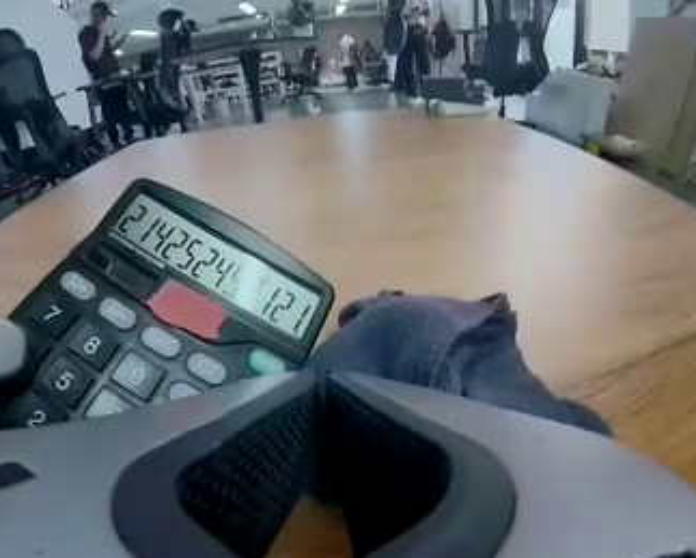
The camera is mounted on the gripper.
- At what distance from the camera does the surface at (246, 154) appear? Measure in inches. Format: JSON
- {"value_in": 22}
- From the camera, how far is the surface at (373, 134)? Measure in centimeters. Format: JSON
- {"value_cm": 59}
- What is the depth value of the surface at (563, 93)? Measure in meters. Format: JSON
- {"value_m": 2.07}
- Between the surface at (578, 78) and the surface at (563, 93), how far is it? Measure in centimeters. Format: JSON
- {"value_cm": 23}
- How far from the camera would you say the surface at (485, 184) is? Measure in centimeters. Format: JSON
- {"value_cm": 37}
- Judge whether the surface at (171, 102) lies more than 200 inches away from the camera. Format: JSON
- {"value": false}
